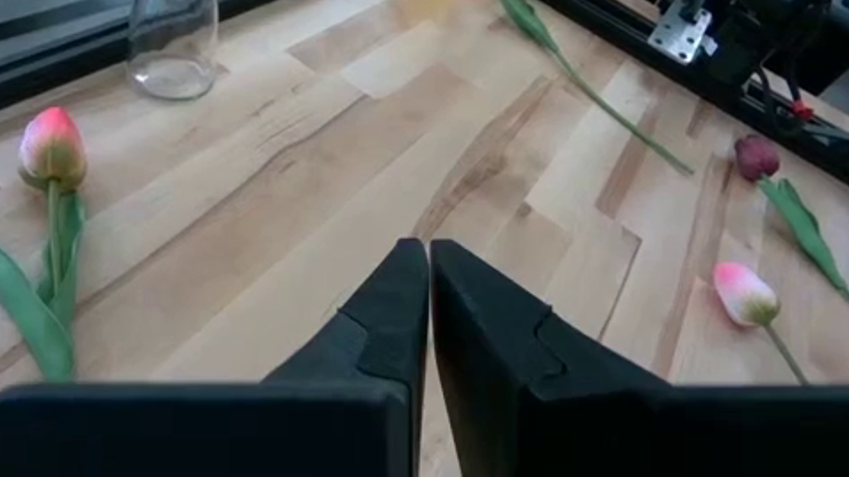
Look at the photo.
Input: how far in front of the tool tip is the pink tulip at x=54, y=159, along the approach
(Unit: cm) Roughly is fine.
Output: ~18 centimeters.
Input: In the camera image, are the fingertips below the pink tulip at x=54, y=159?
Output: Yes.
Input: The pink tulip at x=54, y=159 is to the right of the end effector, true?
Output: No.
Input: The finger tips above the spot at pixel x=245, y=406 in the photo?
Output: Yes.
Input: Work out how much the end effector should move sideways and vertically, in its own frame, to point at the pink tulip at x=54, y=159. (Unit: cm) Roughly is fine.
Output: Left 18 centimeters / down 4 centimeters.
